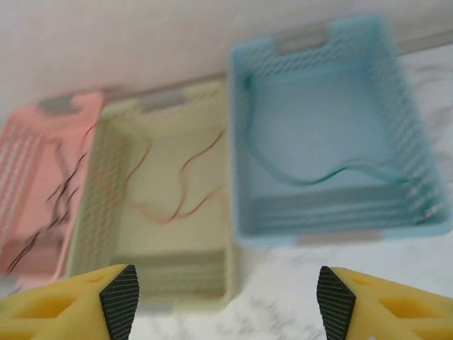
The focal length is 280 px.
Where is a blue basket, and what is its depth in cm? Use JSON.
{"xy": [333, 156], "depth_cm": 38.8}
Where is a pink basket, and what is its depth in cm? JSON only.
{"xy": [46, 138], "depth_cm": 55.7}
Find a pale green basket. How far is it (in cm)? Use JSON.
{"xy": [185, 258], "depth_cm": 38.9}
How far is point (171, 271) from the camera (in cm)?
38.8
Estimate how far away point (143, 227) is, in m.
0.426
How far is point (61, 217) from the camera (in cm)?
47.6
